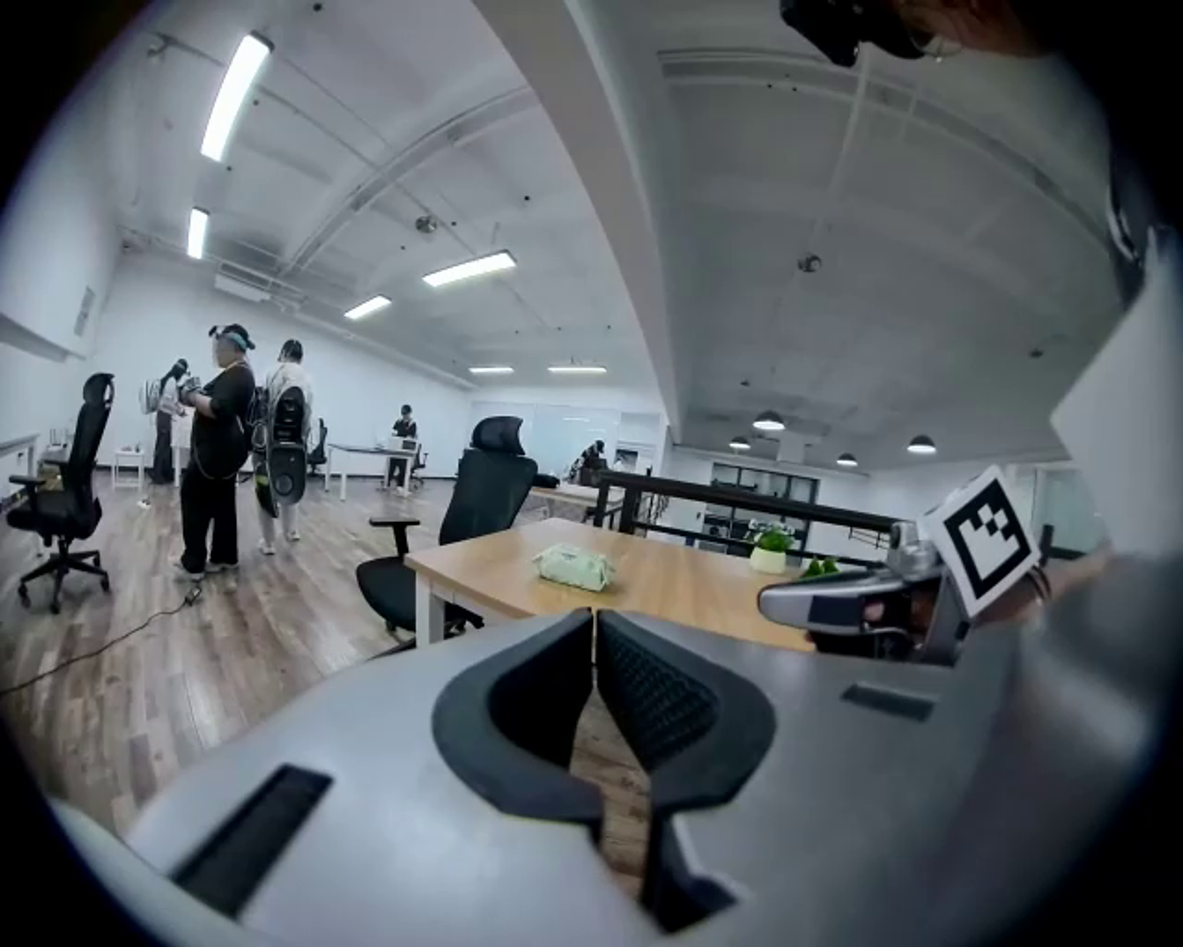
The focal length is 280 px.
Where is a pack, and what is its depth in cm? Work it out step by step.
Location: (575, 568)
Edge pixels: (537, 556), (612, 576)
Size in pixels = √((612 - 537)² + (576 - 556)²) = 78 px
Physical size ≈ 17.3 cm
Depth = focal length × physical size / size in pixels = 280 × 17.3 / 78 = 62.1 cm
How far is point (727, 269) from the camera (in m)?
2.440
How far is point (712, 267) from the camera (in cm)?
245.9
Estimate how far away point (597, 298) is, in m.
3.777
